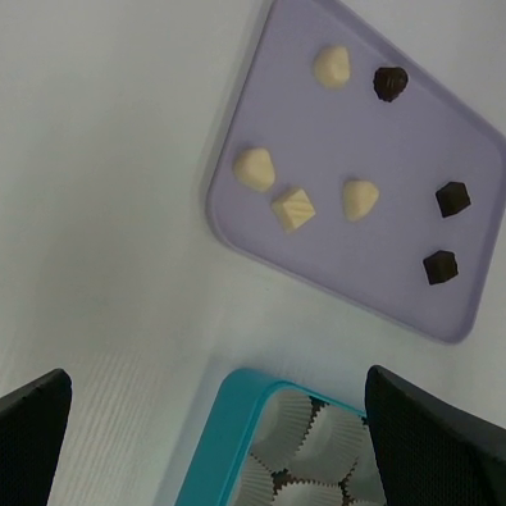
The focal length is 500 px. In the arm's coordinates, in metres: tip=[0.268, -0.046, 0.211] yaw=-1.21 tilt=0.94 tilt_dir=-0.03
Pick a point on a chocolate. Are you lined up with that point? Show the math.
Chocolate: pixel (388, 77)
Spot straight below the gripper: (74, 328)
Offset right in the picture: about 0.258 m
Offset up in the picture: about 0.205 m
Picture right, in the arm's axes = (cos(yaw), sin(yaw)) = (cos(-1.21), sin(-1.21)) = (0.353, -0.936)
Picture up, in the arm's axes = (-sin(yaw), cos(yaw)) = (0.936, 0.353)
Move = offset right * picture right + offset up * picture up = 0.258 * (0.353, -0.936) + 0.205 * (0.936, 0.353) = (0.283, -0.169) m
Target = tip + move = (0.268, -0.046) + (0.283, -0.169) = (0.551, -0.215) m
Length of the move = sqrt(0.283^2 + (-0.169)^2) = 0.330 m
Lined up (within 0.02 m)? 0.330 >= 0.02, so no
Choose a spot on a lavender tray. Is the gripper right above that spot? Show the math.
Lavender tray: pixel (420, 141)
Spot straight below the gripper: (74, 328)
Offset right in the picture: about 0.312 m
Offset up in the picture: about 0.162 m
Picture right, in the arm's axes = (cos(yaw), sin(yaw)) = (cos(-1.21), sin(-1.21)) = (0.353, -0.936)
Picture up, in the arm's axes = (-sin(yaw), cos(yaw)) = (0.936, 0.353)
Move = offset right * picture right + offset up * picture up = 0.312 * (0.353, -0.936) + 0.162 * (0.936, 0.353) = (0.262, -0.235) m
Target = tip + move = (0.268, -0.046) + (0.262, -0.235) = (0.530, -0.281) m
Length of the move = sqrt(0.262^2 + (-0.235)^2) = 0.352 m
Lined up (within 0.02 m)? 0.352 >= 0.02, so no
